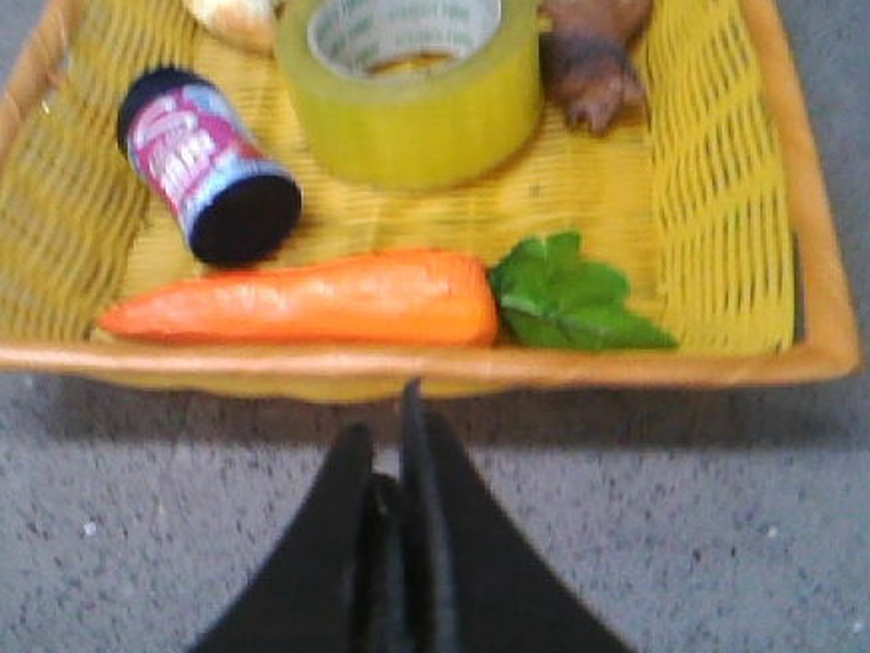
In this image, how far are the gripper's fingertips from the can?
Approx. 9.9 inches
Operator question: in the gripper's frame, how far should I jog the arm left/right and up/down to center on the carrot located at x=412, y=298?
Right by 0.3 inches and down by 2.6 inches
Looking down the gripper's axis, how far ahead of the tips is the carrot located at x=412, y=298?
Approx. 7.9 inches
